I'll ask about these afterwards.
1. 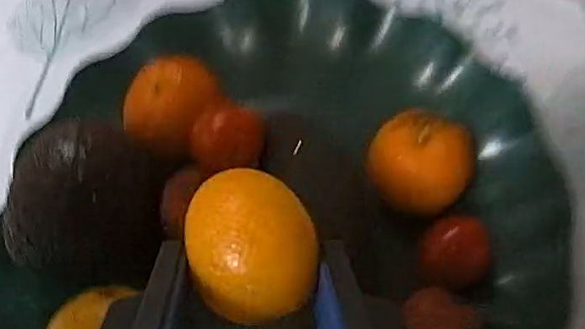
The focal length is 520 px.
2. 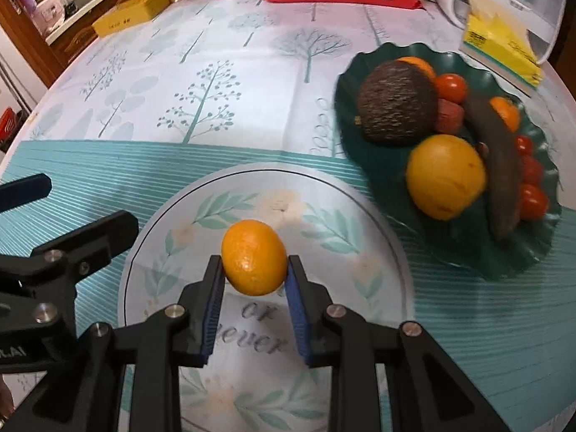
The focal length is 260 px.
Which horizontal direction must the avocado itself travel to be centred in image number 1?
right
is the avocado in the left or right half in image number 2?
right
